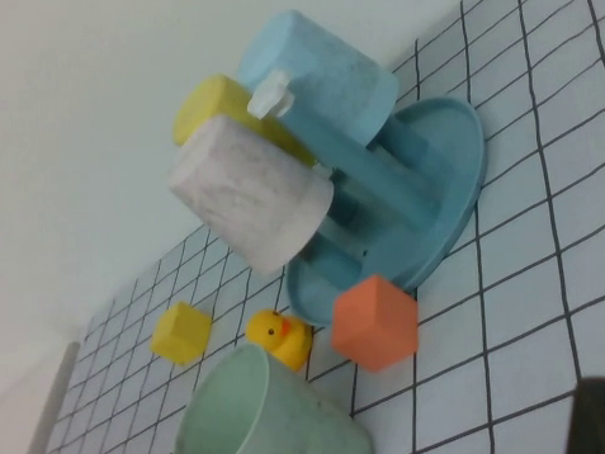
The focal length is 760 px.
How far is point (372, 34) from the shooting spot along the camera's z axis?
0.633 m

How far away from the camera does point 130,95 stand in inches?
27.72

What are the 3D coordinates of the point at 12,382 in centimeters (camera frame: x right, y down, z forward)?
(-40.0, 21.5, 107.2)

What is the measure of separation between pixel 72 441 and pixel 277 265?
389 millimetres

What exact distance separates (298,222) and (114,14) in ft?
0.997

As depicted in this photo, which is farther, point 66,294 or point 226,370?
point 66,294

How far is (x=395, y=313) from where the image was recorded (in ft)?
1.378

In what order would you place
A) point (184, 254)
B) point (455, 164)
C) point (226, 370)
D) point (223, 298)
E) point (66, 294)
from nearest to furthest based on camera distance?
1. point (226, 370)
2. point (455, 164)
3. point (223, 298)
4. point (184, 254)
5. point (66, 294)

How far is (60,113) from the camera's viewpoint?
723 millimetres

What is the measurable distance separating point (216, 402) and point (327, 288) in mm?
127

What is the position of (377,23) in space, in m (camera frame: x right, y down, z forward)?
(0.061, -0.167, 0.626)

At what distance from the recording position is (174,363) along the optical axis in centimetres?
65.8

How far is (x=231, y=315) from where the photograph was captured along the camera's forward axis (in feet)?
2.036

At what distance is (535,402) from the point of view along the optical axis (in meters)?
0.343

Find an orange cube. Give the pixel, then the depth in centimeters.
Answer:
(373, 322), 40.5 centimeters

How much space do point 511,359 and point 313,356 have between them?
6.23 inches

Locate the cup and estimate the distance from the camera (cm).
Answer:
(275,441), 35.9 cm

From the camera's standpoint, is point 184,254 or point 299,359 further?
point 184,254

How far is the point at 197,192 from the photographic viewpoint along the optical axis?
17.16 inches
